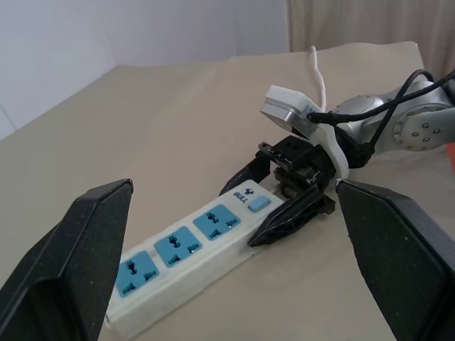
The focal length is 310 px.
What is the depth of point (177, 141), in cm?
50.4
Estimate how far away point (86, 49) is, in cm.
84.8
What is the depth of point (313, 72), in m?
0.607
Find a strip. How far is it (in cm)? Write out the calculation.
Location: (188, 255)
Edges: (170, 225), (210, 284)
Size in pixels = √((210 − 170)² + (284 − 225)²) = 71 px
Physical size ≈ 6.5 cm
Distance from the camera = focal length × physical size / size in pixels = 310 × 6.5 / 71 = 28.4 cm
